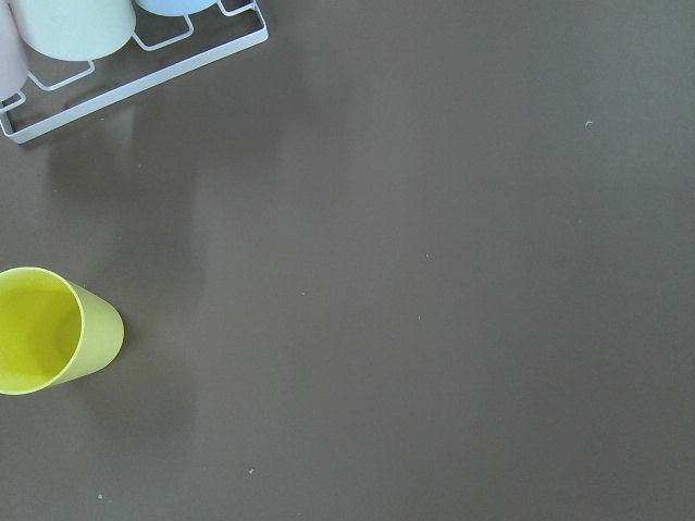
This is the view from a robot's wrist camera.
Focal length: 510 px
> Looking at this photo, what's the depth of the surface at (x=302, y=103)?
Roughly 0.421 metres from the viewpoint.
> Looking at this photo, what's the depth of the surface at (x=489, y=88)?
Roughly 0.424 metres from the viewpoint.
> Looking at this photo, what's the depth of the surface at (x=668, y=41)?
Roughly 0.434 metres from the viewpoint.
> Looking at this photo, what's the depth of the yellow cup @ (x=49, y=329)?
Roughly 0.371 metres from the viewpoint.
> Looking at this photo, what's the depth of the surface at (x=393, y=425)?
Roughly 0.372 metres from the viewpoint.
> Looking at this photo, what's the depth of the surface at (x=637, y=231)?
Roughly 0.401 metres from the viewpoint.
